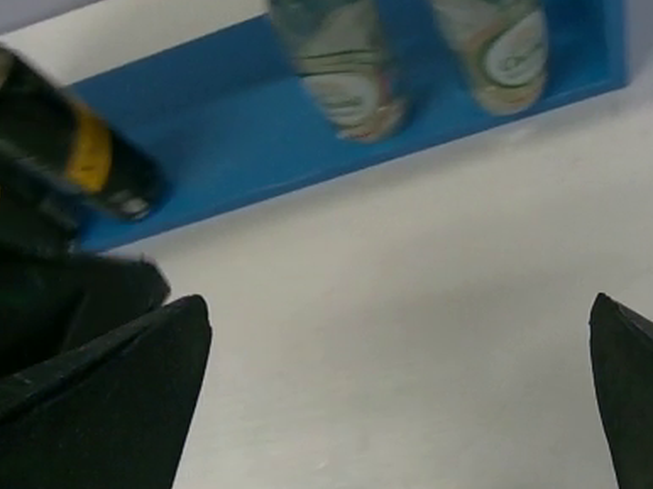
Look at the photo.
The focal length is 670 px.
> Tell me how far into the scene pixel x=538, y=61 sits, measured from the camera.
About 41.0 centimeters.
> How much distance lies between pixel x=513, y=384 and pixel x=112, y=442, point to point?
Roughly 29.3 centimeters in a straight line.
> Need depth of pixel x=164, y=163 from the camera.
55.5 centimeters.
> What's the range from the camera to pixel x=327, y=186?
49.0 centimeters, roughly.
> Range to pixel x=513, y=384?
Looks like 36.5 centimeters.
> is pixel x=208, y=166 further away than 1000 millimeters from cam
no
